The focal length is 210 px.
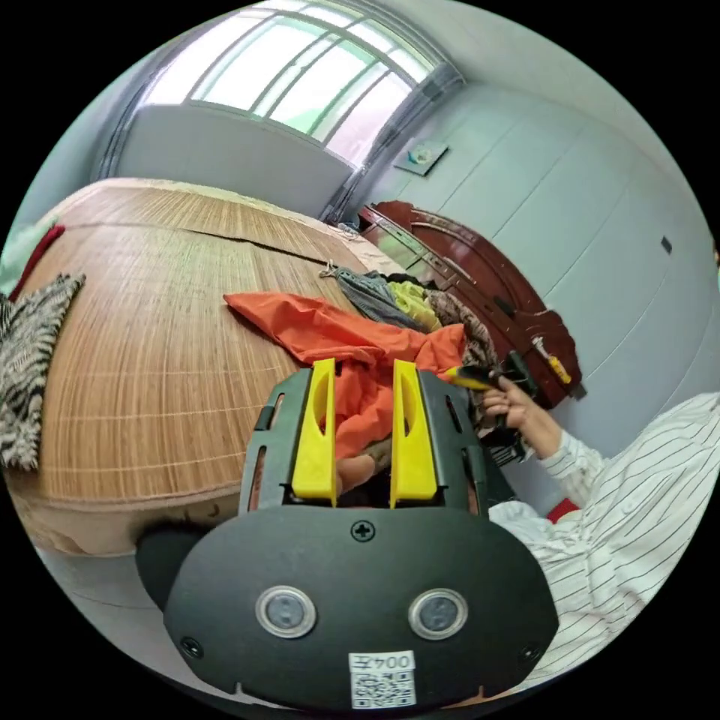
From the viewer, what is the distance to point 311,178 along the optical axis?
1682 mm

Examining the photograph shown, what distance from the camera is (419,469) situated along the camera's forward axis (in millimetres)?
68

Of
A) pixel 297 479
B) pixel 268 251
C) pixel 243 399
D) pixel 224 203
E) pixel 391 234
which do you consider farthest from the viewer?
pixel 391 234

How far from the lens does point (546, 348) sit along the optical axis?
39.87 inches

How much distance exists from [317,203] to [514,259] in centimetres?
207.6

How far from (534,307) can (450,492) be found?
1.53 m

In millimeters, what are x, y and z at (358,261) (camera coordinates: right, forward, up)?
(-27, 1290, 692)

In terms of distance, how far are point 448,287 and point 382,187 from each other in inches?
66.24

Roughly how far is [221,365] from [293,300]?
0.21 meters

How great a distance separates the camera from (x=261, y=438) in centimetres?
7.5

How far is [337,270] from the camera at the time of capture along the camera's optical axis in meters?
0.83

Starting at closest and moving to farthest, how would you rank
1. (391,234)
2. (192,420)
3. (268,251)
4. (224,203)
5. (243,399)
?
1. (192,420)
2. (243,399)
3. (268,251)
4. (224,203)
5. (391,234)

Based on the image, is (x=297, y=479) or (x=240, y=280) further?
(x=240, y=280)

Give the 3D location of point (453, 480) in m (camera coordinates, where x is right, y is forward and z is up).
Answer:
(0.032, 0.064, -0.039)

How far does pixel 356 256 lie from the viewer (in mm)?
1369

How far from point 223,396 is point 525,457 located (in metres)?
1.25

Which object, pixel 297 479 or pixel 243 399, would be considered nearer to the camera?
pixel 297 479

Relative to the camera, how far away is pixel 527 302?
1.09 m

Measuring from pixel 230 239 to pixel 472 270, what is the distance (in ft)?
4.88

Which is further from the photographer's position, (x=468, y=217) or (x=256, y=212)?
(x=468, y=217)

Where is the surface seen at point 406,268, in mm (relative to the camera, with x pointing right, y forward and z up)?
(337, 1511, 755)

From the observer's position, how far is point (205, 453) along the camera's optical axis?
217 millimetres

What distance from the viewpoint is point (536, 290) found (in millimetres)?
1091
